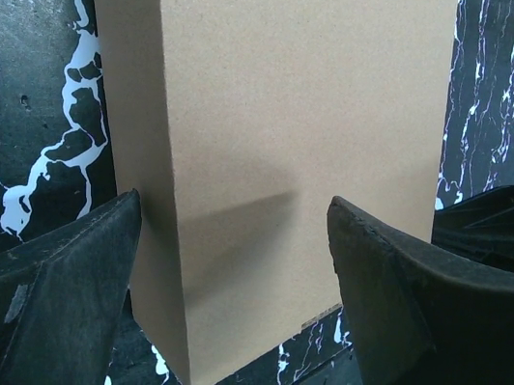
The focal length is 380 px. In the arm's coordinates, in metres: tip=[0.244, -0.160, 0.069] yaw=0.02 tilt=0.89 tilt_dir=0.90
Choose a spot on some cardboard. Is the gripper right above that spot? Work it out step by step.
Cardboard: at (276, 54)
Where the gripper would land: (231, 203)
Offset right in the picture ≈ 0.013 m
Offset up in the picture ≈ 0.057 m
Picture right, in the arm's axes = (cos(yaw), sin(yaw)) = (cos(0.02), sin(0.02)) = (1.000, 0.020)
Picture up, in the arm's axes = (-sin(yaw), cos(yaw)) = (-0.020, 1.000)
Move = offset right · picture right + offset up · picture up = 0.013 · (1.000, 0.020) + 0.057 · (-0.020, 1.000) = (0.012, 0.057) m
Target = tip + move = (0.244, -0.160) + (0.012, 0.057) = (0.256, -0.103) m
Distance to move = √(0.012² + 0.057²) = 0.058 m
Lined up (within 0.02 m)? 0.058 ≥ 0.02, so no
